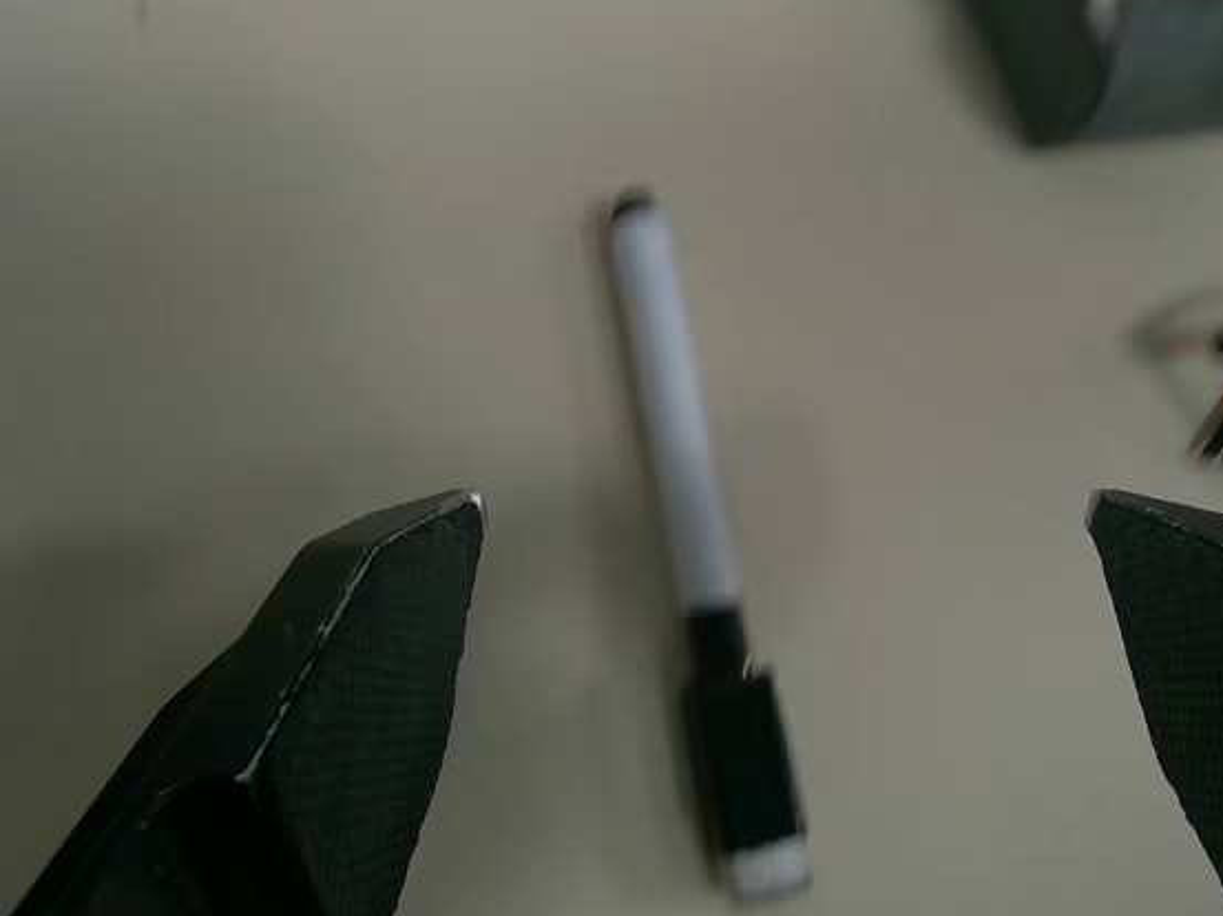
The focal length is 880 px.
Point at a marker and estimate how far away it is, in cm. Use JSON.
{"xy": [755, 821], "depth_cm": 12.1}
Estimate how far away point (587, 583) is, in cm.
12.9
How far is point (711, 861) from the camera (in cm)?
12.1
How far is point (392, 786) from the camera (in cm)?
7.5
